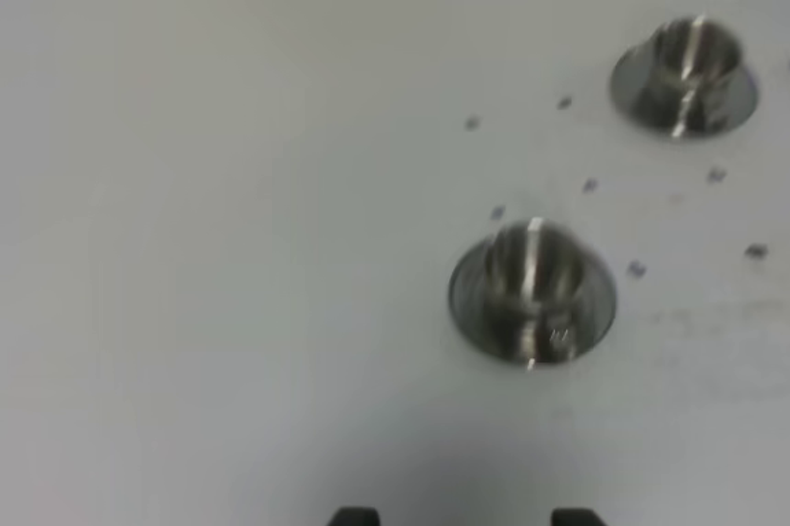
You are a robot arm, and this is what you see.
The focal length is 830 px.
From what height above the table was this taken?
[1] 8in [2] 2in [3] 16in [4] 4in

[3] 16in

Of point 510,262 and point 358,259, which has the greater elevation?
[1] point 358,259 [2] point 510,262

[2] point 510,262

